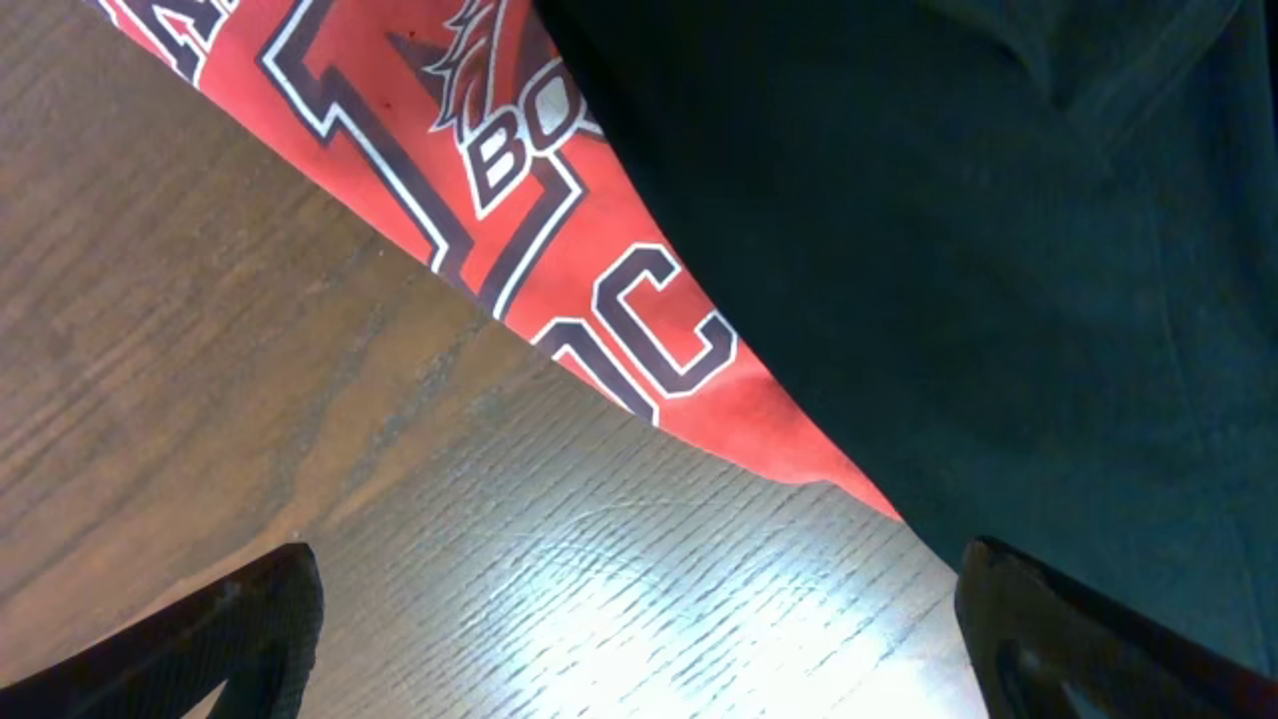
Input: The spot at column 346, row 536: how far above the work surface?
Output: 0.000 m
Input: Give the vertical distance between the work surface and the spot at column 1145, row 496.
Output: 0.016 m
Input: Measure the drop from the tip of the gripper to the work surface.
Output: 0.123 m
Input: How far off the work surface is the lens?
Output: 0.212 m
